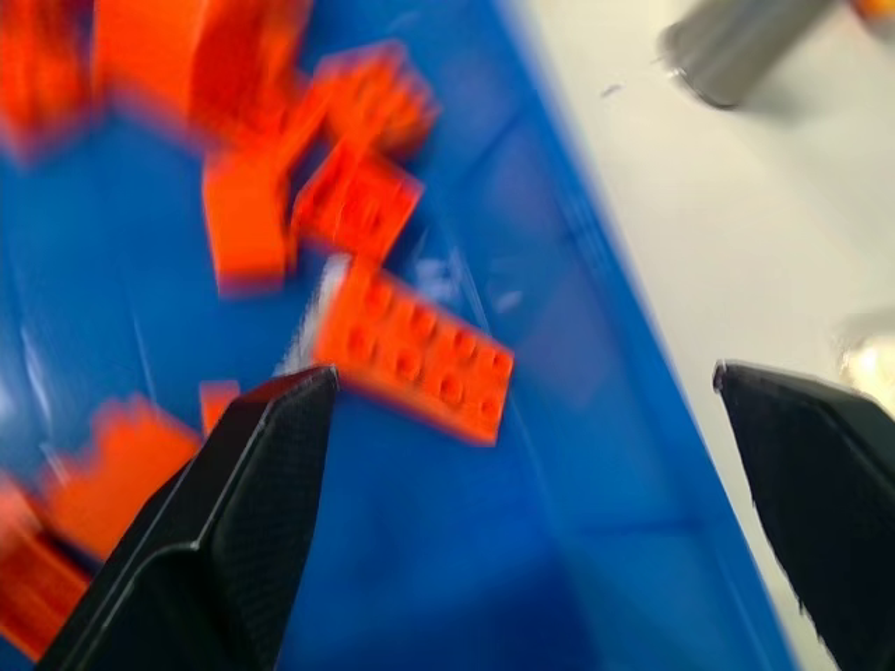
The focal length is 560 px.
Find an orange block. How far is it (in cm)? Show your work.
Location: (396, 348)
Endpoints: (329, 306), (502, 406)
Size in the image = √((502 − 329)² + (406 − 306)²) = 200 px
True size ≈ 6.0 cm
Distance from the camera = focal length × true size / size in the image = 560 × 6.0 / 200 = 16.8 cm
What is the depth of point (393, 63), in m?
0.196
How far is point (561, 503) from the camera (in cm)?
16.6
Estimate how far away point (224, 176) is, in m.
0.157
